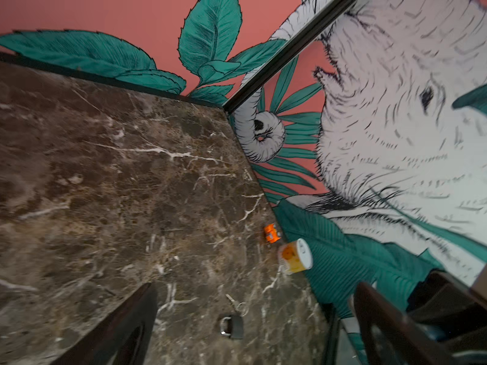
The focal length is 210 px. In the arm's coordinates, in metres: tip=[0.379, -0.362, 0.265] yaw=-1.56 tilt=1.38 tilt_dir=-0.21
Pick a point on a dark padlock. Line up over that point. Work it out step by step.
Dark padlock: at (232, 322)
Going straight down, the gripper lands at: (68, 359)
Error right in the picture ≈ 0.209 m
Error up in the picture ≈ 0.061 m
Picture right, in the arm's axes = (cos(yaw), sin(yaw)) = (cos(-1.56), sin(-1.56)) = (0.011, -1.000)
Picture up, in the arm's axes = (-sin(yaw), cos(yaw)) = (1.000, 0.011)
Move = error right × picture right + error up × picture up = 0.209 × (0.011, -1.000) + 0.061 × (1.000, 0.011) = (0.063, -0.208) m
Goal = tip + move = (0.379, -0.362) + (0.063, -0.208) = (0.442, -0.570) m
Distance to move = √(0.063² + (-0.208)²) = 0.217 m
Lined up before moving (within 0.02 m)? 0.217 ≥ 0.02, so no
